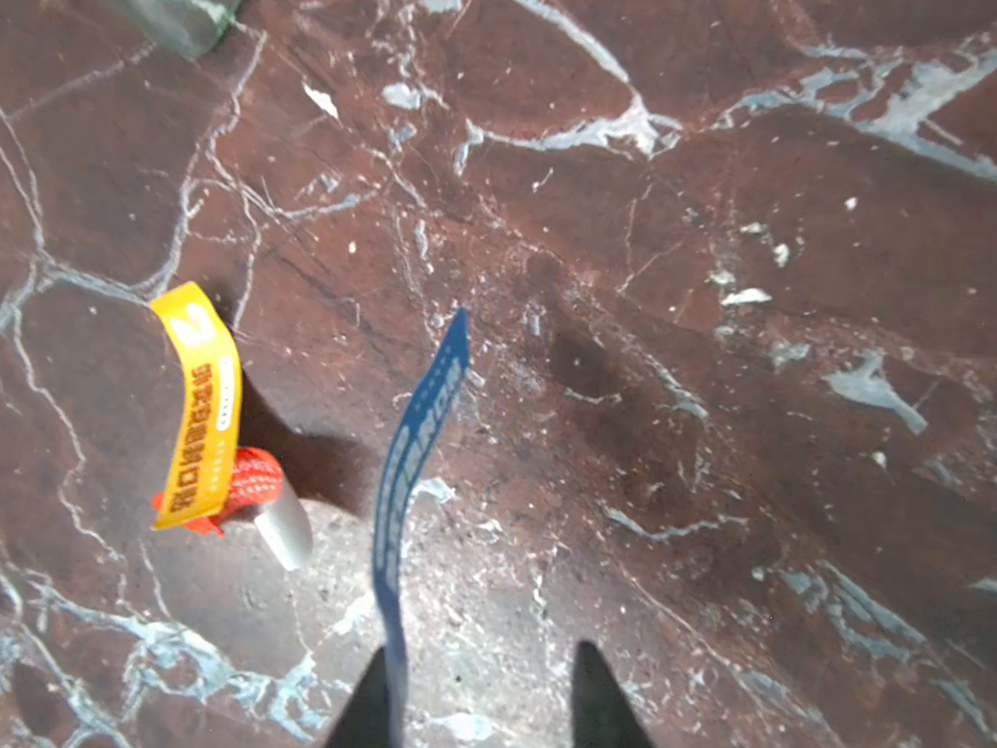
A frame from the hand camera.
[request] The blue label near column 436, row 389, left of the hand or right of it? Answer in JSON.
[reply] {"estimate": "left"}
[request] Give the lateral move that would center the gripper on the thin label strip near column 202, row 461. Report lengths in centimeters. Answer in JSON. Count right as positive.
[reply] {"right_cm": -8}
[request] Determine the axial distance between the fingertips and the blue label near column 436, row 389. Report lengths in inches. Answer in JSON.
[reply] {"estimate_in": 3}
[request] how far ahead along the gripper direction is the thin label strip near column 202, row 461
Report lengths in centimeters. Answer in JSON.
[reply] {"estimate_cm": 8}
